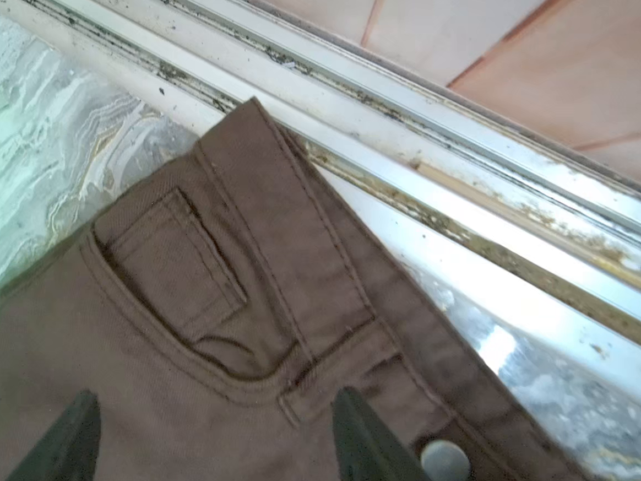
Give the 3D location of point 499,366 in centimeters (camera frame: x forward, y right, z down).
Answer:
(18.3, 6.8, 4.6)

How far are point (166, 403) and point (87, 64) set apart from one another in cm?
16.9

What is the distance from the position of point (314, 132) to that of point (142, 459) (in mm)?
174

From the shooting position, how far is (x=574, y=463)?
181 millimetres

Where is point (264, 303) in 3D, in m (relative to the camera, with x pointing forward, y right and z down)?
(0.168, -0.026, 0.026)

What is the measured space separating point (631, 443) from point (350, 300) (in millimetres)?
113

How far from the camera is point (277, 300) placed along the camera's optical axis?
16.8cm

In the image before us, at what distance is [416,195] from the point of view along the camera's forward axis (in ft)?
0.633

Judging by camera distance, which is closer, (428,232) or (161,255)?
(161,255)

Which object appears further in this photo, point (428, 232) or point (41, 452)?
point (428, 232)

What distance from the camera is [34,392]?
0.170m

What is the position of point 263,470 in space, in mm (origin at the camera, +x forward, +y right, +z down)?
(176, -28, 96)

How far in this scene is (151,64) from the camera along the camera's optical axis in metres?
0.182

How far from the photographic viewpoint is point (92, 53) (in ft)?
0.558

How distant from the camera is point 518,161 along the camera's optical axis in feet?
0.729

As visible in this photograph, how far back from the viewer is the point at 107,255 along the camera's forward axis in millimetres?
159

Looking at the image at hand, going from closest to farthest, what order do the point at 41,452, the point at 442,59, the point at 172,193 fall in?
the point at 41,452, the point at 172,193, the point at 442,59

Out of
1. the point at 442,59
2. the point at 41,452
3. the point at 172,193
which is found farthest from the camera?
the point at 442,59

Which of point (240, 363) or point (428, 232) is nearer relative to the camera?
point (240, 363)

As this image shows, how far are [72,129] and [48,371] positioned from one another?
0.119 m

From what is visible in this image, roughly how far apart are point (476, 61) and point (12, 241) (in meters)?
0.246

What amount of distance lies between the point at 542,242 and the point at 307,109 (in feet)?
0.399

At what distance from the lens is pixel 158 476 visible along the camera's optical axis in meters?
0.177
